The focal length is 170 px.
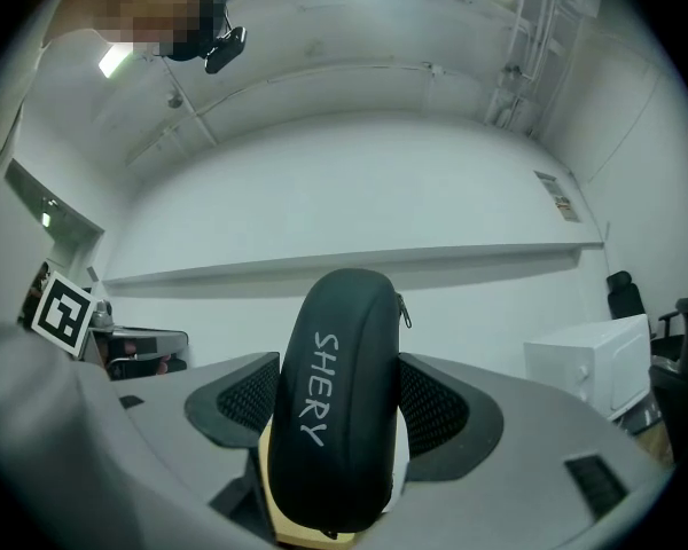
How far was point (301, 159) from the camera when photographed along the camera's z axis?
1.11 metres

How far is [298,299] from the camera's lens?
35.55 inches

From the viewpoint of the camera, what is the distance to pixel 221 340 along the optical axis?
33.72 inches

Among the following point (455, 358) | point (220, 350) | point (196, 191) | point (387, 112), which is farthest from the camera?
point (387, 112)

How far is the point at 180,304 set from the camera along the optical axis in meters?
0.96

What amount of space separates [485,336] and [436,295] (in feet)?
1.18

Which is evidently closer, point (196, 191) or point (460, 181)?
point (460, 181)

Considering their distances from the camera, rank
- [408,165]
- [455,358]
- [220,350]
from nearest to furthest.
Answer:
[455,358]
[220,350]
[408,165]

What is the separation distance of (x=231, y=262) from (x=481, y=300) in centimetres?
138.0

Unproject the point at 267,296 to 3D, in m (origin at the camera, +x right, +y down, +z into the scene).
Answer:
(-0.429, 0.122, 0.925)

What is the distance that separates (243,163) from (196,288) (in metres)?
1.09

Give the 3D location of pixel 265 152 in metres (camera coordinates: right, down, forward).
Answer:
(-0.670, -1.047, 1.212)

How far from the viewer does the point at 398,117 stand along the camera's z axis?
128.6cm

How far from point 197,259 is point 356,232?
96.7 centimetres

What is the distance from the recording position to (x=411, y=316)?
0.83 metres

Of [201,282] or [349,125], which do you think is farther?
[349,125]

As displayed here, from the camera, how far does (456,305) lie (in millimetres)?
823

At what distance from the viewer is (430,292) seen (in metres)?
0.86

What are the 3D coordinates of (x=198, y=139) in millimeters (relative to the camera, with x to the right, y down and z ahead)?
(-1711, -1600, 1327)

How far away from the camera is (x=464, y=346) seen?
2.457 ft

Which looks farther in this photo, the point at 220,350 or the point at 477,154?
the point at 477,154

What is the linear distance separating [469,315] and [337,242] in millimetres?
788

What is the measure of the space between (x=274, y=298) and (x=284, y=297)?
0.06m
